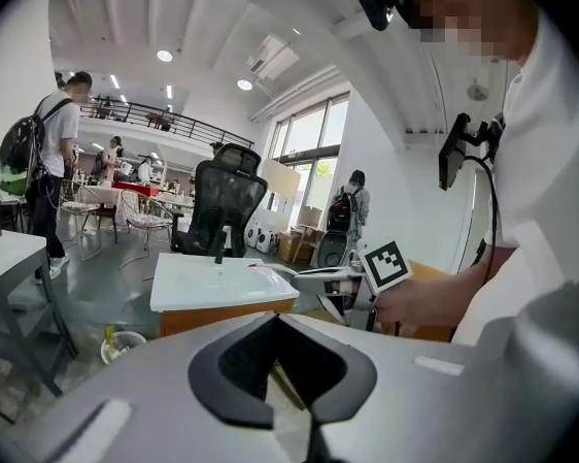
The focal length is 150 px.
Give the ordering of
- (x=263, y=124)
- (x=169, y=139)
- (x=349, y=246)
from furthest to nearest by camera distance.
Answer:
(x=263, y=124) → (x=169, y=139) → (x=349, y=246)

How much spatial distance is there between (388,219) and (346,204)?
1067 mm

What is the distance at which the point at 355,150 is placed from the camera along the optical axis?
274.6 centimetres

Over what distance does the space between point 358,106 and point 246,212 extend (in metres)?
3.526

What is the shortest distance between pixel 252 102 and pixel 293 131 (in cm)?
235.4

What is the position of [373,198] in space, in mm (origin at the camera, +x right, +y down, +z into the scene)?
(1390, -550, 2420)

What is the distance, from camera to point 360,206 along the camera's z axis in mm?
1678

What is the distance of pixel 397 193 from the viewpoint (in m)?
2.144

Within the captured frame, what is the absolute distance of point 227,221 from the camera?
979 millimetres

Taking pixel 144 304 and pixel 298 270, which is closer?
pixel 144 304

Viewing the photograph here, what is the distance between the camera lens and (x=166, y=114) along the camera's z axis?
12.278 ft

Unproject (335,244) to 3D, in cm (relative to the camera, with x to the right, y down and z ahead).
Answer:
(50.4, 14.4, 167.9)

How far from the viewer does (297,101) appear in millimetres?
4253

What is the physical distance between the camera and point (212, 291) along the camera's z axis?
0.523 metres

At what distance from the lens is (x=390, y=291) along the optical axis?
20.3 cm

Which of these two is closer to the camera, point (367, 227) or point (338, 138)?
point (367, 227)

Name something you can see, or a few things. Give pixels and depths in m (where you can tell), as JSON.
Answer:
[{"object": "squeegee", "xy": [278, 268]}, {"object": "sink", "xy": [215, 283], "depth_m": 0.587}]

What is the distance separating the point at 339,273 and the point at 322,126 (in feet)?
15.477
